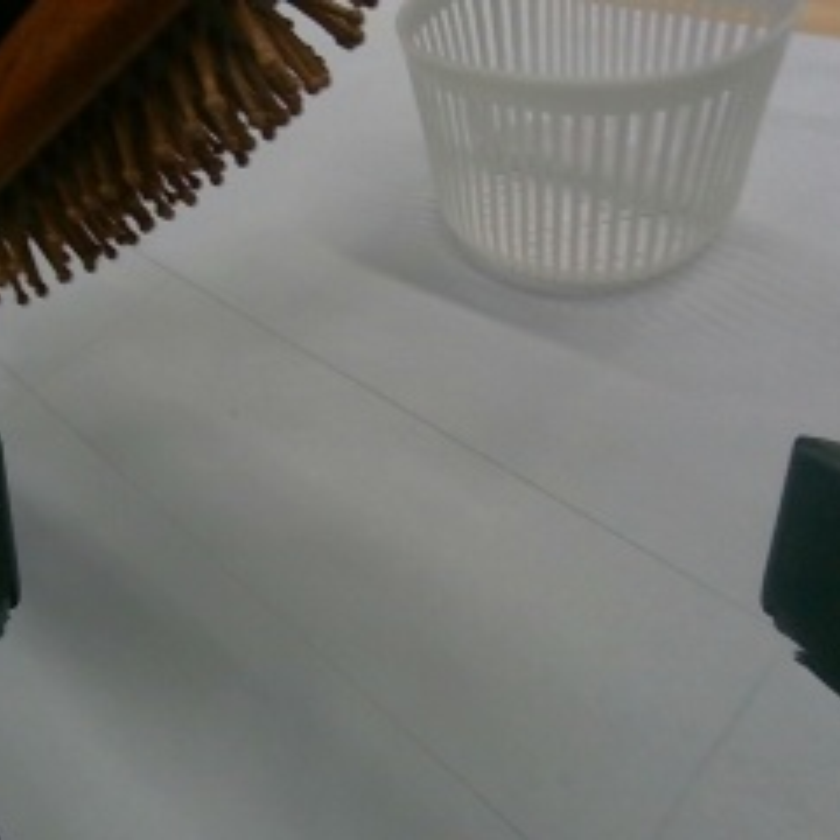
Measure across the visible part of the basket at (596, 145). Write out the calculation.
True span ≈ 11.7 cm
Opposite edges: (428, 147), (750, 147)
Apparent span = 750 − 428 = 322 px
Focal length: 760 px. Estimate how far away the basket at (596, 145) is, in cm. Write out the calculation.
Distance from the camera = focal length × true span / apparent span = 760 × 11.7 / 322 = 27.6 cm
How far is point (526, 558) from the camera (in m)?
0.250
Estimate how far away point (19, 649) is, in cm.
27.6
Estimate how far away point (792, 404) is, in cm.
26.0
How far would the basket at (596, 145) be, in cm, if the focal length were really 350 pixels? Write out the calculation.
Distance from the camera = focal length × true span / apparent span = 350 × 11.7 / 322 = 12.7 cm
